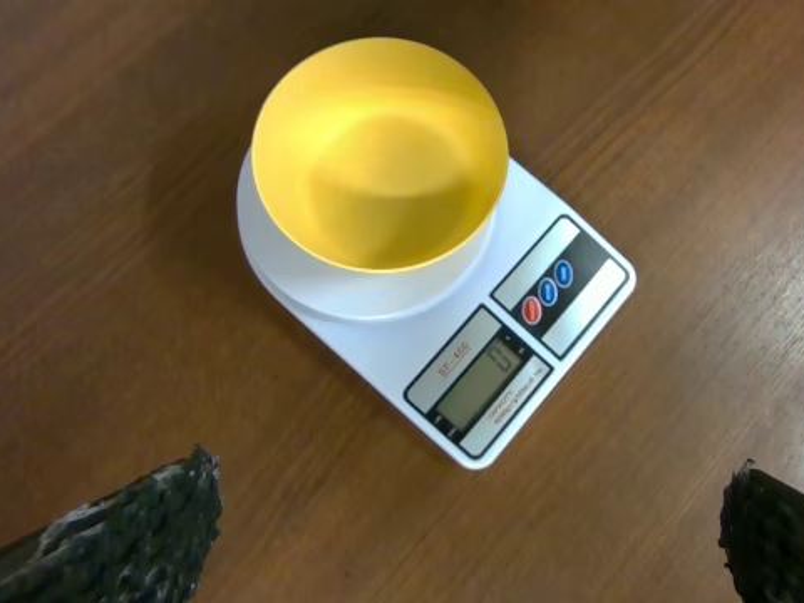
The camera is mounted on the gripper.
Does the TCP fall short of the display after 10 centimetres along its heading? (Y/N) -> Y.
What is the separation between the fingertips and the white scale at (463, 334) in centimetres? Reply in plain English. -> Around 21.0 centimetres, I'd say.
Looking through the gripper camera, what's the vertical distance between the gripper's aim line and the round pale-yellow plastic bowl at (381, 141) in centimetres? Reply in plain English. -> Nudge it 2.0 centimetres up.
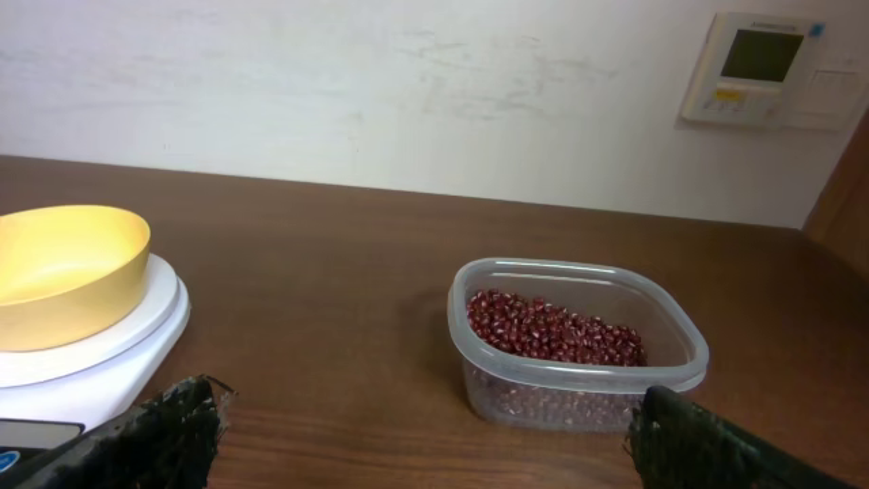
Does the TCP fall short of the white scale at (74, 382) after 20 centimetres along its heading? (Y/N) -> N.
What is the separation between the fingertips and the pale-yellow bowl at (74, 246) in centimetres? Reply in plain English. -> Around 35.8 centimetres, I'd say.
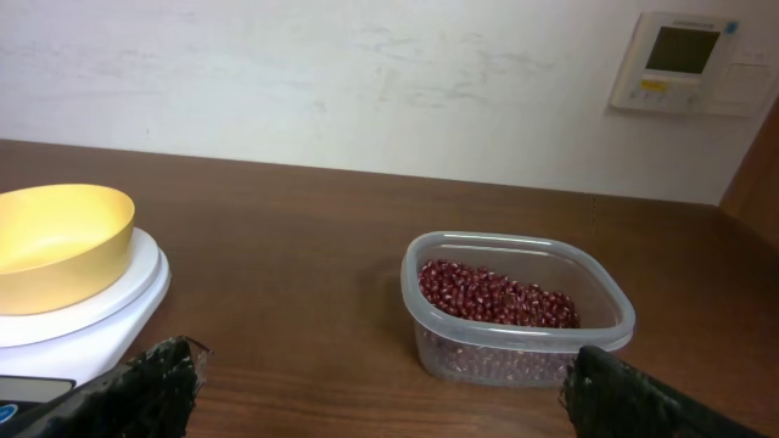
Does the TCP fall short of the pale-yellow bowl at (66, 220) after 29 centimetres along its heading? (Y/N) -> N.
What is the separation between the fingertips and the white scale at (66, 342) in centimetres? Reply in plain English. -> Around 28.0 centimetres, I'd say.
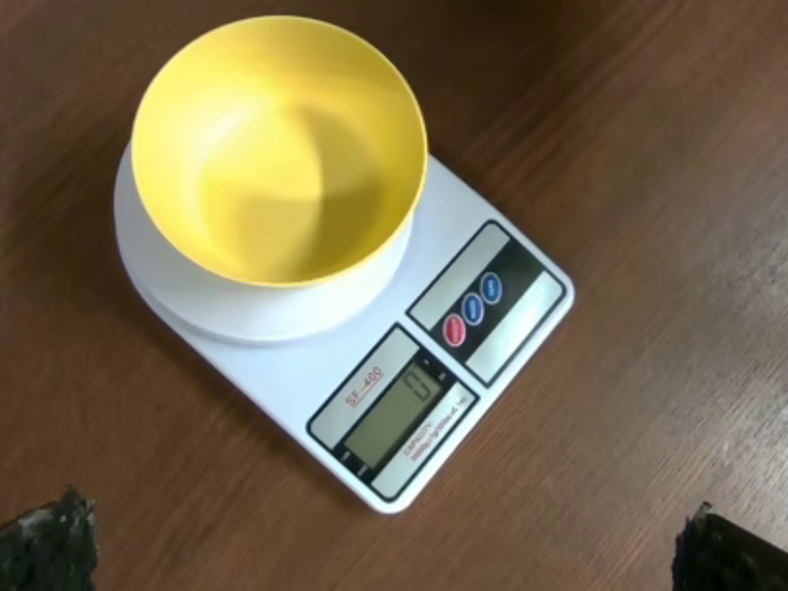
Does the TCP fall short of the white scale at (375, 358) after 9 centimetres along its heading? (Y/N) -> Y.
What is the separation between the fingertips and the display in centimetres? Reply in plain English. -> Around 21.1 centimetres, I'd say.
